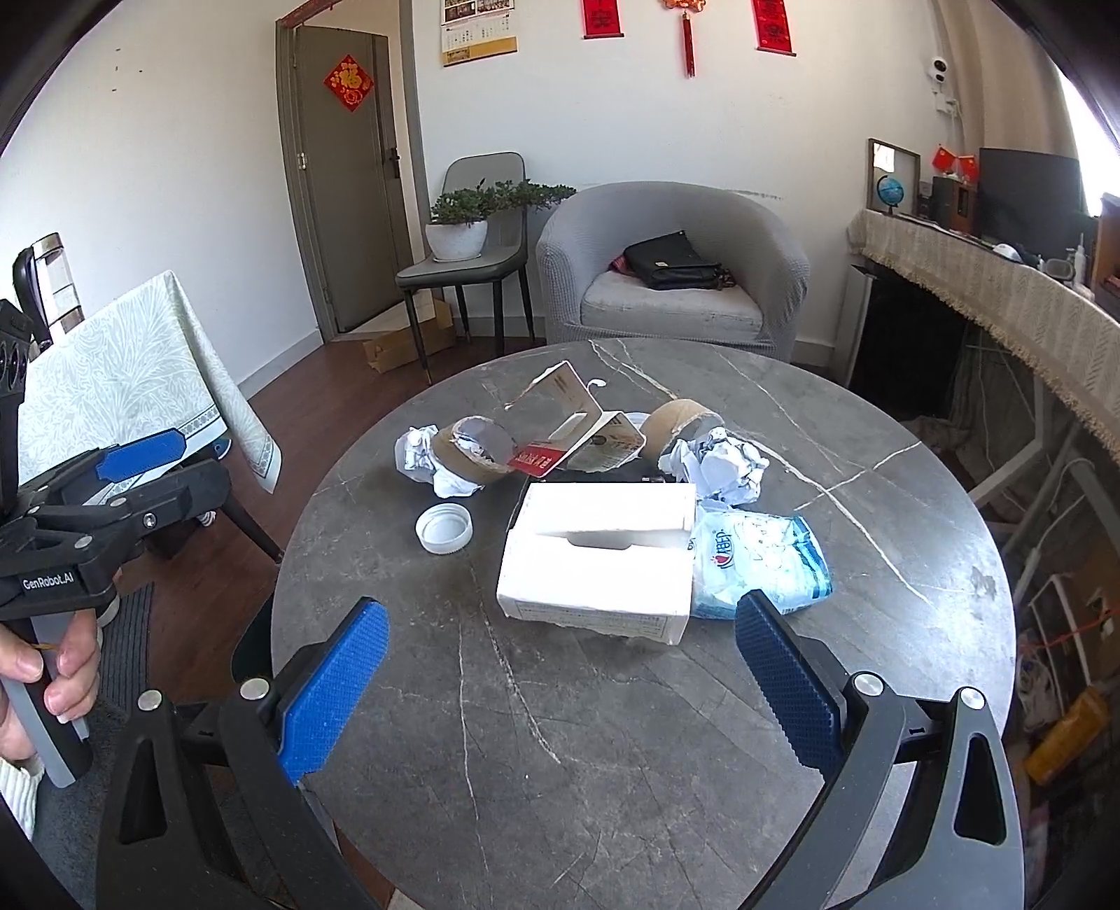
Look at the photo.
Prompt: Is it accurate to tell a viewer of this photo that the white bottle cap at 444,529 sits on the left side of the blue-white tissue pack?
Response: Yes.

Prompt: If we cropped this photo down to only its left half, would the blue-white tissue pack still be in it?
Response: No.

